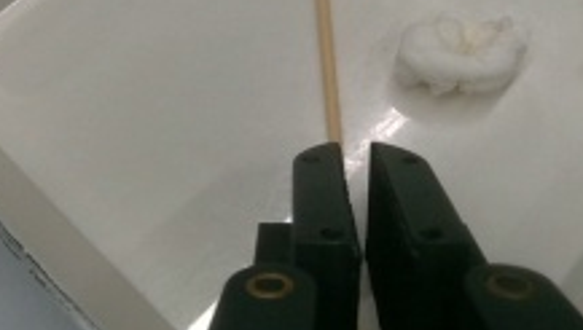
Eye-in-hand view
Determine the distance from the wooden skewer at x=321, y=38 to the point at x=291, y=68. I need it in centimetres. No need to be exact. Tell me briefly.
roughly 1 cm
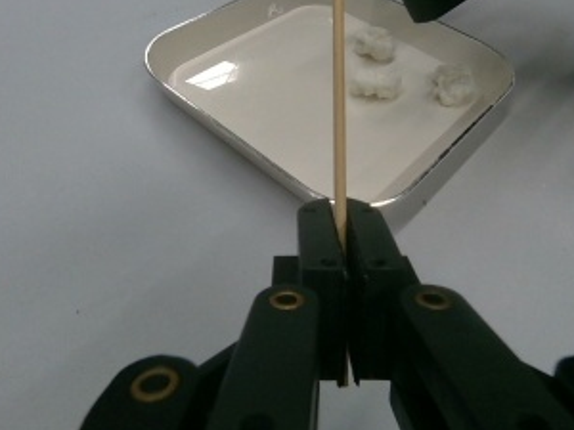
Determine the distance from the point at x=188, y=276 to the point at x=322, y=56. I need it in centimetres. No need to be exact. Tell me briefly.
roughly 15 cm
